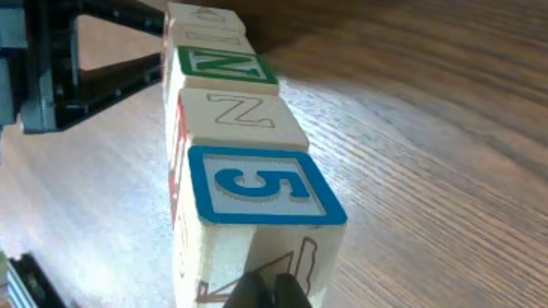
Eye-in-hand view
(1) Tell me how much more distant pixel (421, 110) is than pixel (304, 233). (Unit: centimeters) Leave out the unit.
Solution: 6.8
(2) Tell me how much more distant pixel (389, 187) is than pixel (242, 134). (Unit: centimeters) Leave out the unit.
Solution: 6.1
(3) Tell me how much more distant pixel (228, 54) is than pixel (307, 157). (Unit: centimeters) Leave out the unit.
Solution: 4.4
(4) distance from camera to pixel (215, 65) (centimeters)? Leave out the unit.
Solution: 15.0
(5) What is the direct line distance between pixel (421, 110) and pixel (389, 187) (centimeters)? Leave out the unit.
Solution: 3.2
